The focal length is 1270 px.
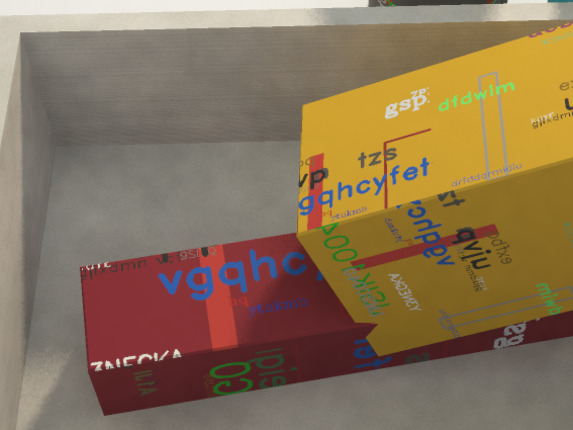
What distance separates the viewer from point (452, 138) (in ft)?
1.410

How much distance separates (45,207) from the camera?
54.9 cm

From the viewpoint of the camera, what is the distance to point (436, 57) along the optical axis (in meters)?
0.522

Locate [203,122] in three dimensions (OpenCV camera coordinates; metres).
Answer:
(-0.036, -0.040, 0.557)

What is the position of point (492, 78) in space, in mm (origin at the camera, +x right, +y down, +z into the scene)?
(72, -47, 440)

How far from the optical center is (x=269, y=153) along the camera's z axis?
1.847ft

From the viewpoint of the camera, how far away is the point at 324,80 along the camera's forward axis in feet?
1.752

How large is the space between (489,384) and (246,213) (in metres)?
0.128

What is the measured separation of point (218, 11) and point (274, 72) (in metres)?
0.035

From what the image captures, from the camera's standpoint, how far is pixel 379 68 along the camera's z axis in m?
0.527

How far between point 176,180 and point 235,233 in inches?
1.55

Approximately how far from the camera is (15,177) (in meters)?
0.500

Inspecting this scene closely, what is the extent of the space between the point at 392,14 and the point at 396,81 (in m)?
0.058

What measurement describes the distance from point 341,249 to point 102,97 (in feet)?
0.514

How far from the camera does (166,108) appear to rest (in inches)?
21.64

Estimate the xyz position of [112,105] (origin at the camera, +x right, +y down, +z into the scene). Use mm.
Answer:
(-74, -47, 549)

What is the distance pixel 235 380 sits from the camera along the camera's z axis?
0.485 meters
